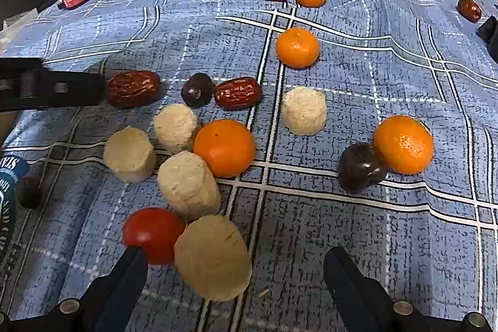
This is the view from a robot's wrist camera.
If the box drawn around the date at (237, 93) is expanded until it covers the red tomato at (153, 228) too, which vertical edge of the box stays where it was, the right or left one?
right
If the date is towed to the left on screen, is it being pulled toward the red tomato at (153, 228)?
yes
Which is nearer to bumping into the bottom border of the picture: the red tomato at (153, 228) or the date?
the red tomato
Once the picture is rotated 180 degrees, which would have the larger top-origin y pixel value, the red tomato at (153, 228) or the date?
the date
